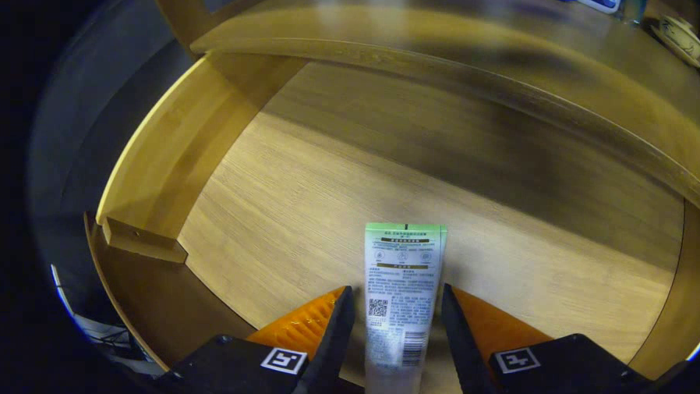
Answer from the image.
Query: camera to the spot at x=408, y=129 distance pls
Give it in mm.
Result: 195 millimetres.
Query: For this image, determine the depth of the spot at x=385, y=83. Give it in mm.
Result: 219 millimetres.
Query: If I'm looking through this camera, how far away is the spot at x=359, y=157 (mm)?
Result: 197 millimetres.
